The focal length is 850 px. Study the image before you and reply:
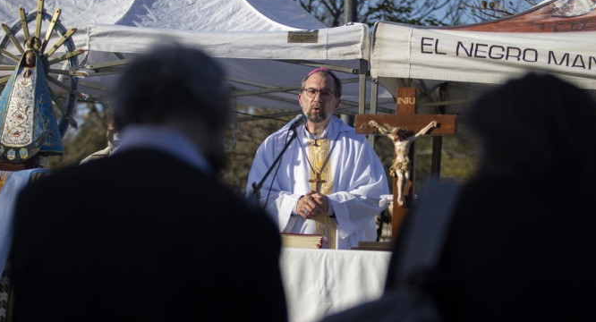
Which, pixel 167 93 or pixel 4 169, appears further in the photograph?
pixel 4 169

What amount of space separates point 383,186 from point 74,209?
3.63 metres

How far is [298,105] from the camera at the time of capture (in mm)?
10166

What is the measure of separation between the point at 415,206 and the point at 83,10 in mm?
7327

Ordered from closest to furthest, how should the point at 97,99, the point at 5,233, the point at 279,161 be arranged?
the point at 5,233 < the point at 279,161 < the point at 97,99

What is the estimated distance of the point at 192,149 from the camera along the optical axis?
178cm

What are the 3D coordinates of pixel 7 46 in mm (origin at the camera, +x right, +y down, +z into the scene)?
(-2213, -870, 6484)

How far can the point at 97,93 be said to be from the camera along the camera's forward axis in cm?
995

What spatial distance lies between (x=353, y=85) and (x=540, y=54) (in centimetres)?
410

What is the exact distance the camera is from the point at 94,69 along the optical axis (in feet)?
24.7

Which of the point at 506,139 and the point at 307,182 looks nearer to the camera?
the point at 506,139

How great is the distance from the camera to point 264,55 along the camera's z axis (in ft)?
20.0

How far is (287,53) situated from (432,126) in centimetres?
179

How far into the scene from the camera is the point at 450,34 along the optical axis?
5.25 m

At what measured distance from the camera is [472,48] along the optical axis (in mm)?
5206

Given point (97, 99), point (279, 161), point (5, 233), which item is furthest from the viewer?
point (97, 99)

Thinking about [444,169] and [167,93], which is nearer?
[167,93]

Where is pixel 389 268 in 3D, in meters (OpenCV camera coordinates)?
(0.19, 0.23, 1.79)

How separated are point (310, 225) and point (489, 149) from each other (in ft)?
11.3

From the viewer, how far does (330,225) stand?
200 inches

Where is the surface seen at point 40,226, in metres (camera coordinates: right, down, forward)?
(-0.52, 0.13, 1.73)

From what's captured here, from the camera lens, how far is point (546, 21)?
217 inches

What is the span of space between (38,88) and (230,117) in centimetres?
337
